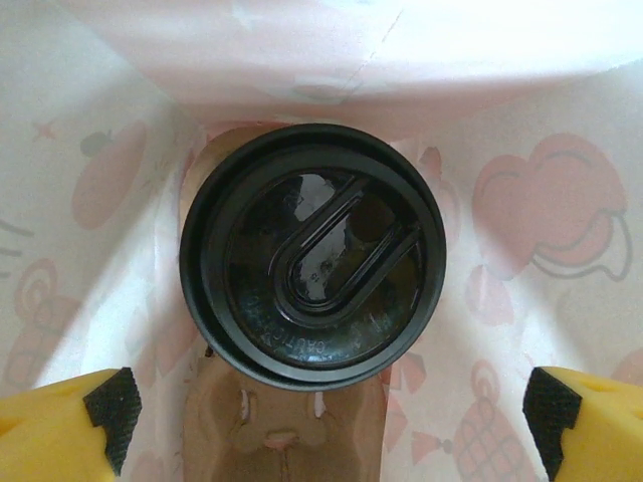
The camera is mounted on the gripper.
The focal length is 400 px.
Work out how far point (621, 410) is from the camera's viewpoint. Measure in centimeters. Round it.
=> Approx. 7 centimeters
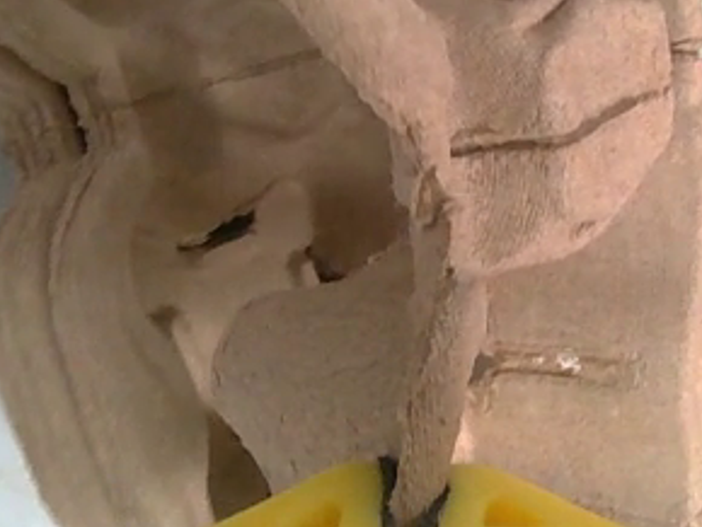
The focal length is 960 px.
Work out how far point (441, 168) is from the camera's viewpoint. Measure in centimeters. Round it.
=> Approx. 8 centimeters
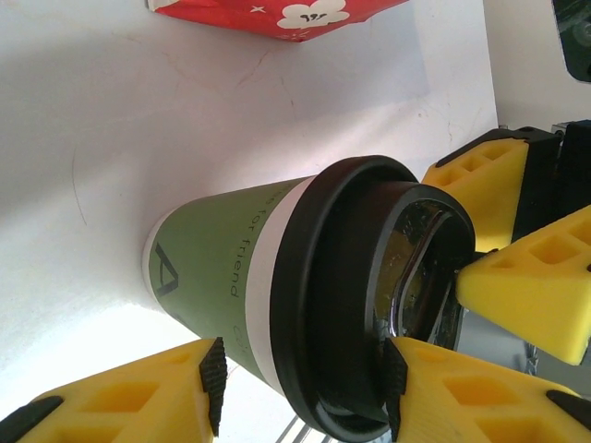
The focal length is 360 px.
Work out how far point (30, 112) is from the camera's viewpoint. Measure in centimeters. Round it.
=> Approx. 14 centimeters
